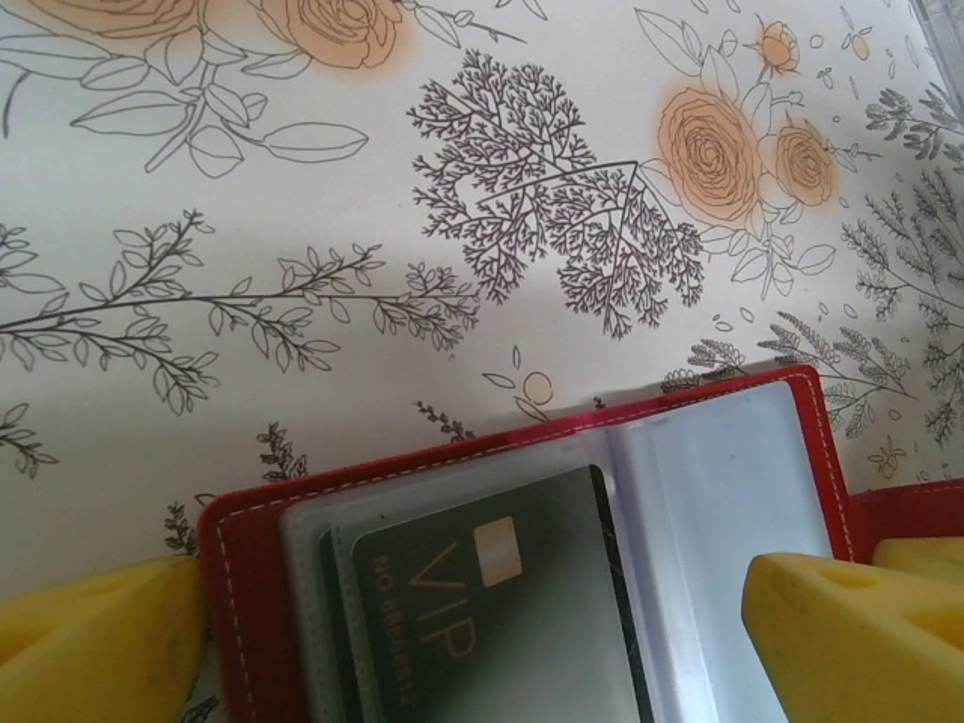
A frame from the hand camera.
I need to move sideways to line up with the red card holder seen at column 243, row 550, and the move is 0.042 meters to the left.
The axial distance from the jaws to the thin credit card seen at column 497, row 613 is 0.006 meters.
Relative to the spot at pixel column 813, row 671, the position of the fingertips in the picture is higher.
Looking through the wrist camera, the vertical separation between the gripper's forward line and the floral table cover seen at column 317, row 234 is 0.045 meters up.
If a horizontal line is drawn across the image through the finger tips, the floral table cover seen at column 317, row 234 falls above it.
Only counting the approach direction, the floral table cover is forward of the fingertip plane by 0.043 meters.
